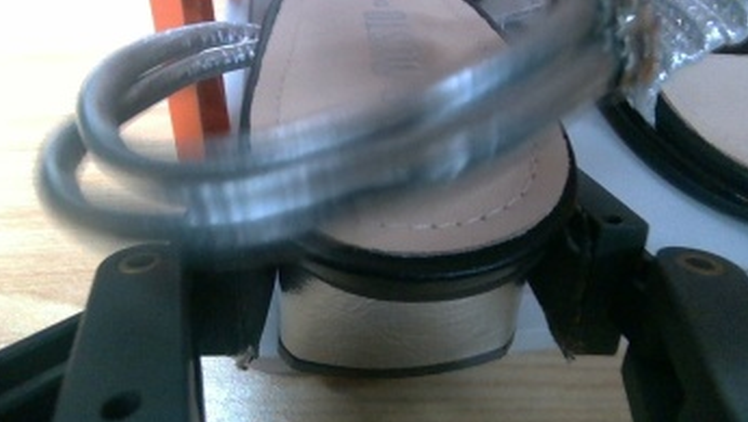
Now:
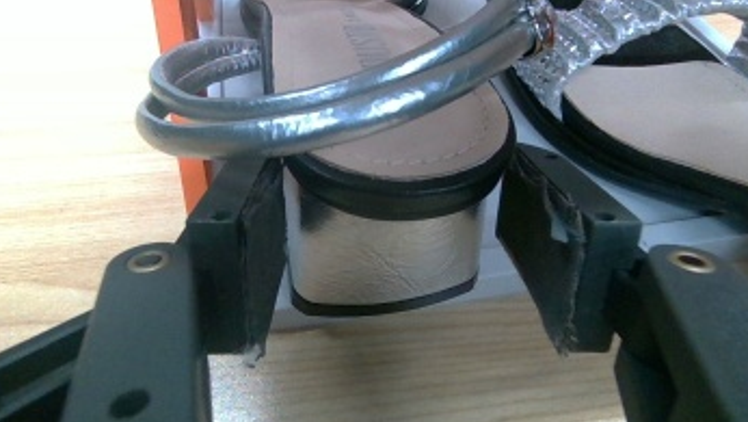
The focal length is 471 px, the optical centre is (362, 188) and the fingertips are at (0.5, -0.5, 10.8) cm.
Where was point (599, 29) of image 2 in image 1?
[722, 10]
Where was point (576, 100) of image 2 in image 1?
[674, 104]
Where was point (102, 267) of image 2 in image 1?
[95, 271]
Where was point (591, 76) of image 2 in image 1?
[705, 71]
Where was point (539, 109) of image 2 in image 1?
[626, 110]
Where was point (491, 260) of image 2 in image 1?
[532, 315]
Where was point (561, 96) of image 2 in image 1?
[657, 96]
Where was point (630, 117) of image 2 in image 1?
out of view
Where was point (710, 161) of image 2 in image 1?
out of view
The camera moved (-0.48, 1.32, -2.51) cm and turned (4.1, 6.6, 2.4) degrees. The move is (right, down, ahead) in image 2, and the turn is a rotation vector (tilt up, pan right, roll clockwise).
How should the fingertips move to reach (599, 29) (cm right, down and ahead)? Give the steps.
Match in image 1: (722, 10)
Lens distortion: small
Corrected for the turn = (722, 10) rotated by (-4.1, -6.6, -2.4) degrees = (629, 47)
Parallax in x = 629 − 599 = 30 px
Pixels from centre = 629 − 362 = 267 px
Depth = (focal length × move right − pixels from centre × move ahead) ÷ parallax = (471 × (-0.48) − 267 × (-2.51)) ÷ 30 = (-226.08 − (-670.17)) ÷ 30 = 444.09 ÷ 30 = 14.8 cm
Right of the camera = (x − centre x) × depth ÷ focal length = (599 − 362) × 14.8 ÷ 471 = 7.4 cm
Down from the camera = (y − centre y) × depth ÷ focal length = (29 − 188) × 14.8 ÷ 471 = -5.0 cm
From the fingertips = (right, down, depth) − fingertips = (7.4, -5.0, 14.8) − (0.5, -0.5, 10.8) = (6.9, -4.5, 4.0) cm
Would the fingertips close on that exact spot? no
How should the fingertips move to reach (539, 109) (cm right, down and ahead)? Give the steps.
Match in image 1: (626, 110)
Lens distortion: small
Corrected for the turn = (626, 110) rotated by (-4.1, -6.6, -2.4) degrees = (554, 138)
Parallax in y = 138 − 109 = 29 px
Pixels from centre = 138 − 188 = -50 px
Depth = (focal length × move down − pixels from centre × move ahead) ÷ parallax = (471 × 1.32 − (-50) × (-2.51)) ÷ 29 = (621.72 − 125.5) ÷ 29 = 496.22 ÷ 29 = 17.1 cm
Right of the camera = (x − centre x) × depth ÷ focal length = (539 − 362) × 17.1 ÷ 471 = 6.4 cm
Down from the camera = (y − centre y) × depth ÷ focal length = (109 − 188) × 17.1 ÷ 471 = -2.9 cm
From the fingertips = (right, down, depth) − fingertips = (6.4, -2.9, 17.1) − (0.5, -0.5, 10.8) = (5.9, -2.4, 6.3) cm
Would the fingertips close on that exact spot? no
